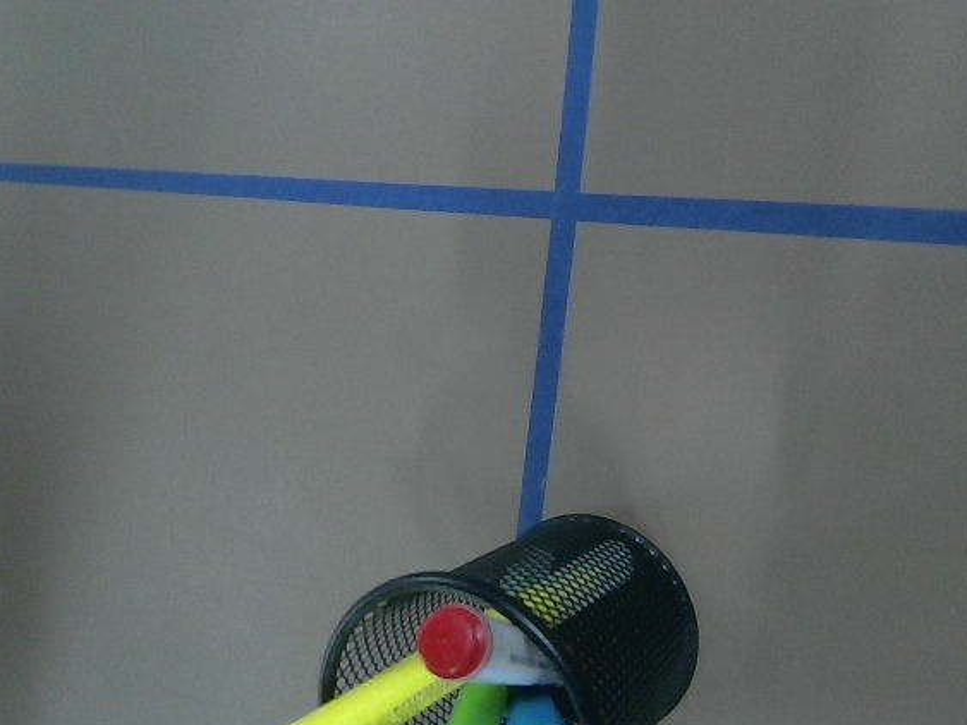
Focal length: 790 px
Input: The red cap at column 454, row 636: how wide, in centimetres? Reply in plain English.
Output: The real-world width of the red cap at column 454, row 636 is close to 1.6 centimetres.
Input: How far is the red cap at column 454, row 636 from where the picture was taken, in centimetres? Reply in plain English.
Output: In this image, the depth of the red cap at column 454, row 636 is roughly 17.1 centimetres.
